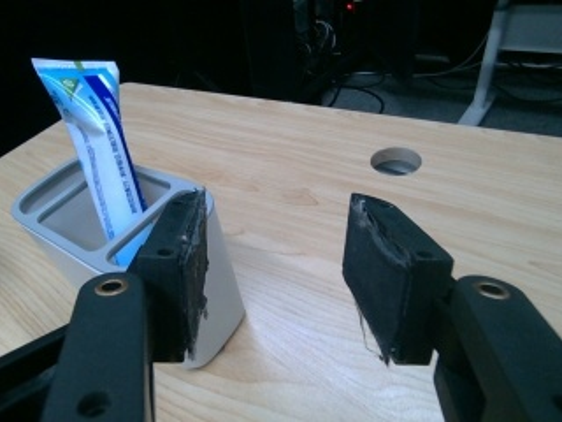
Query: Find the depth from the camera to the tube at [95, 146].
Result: 9.2 in
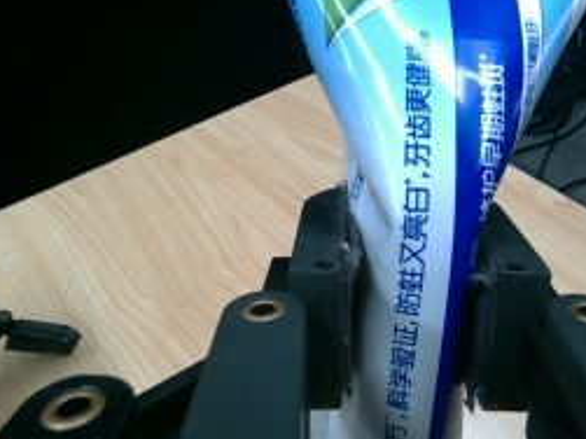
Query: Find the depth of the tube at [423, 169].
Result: 2.9 in
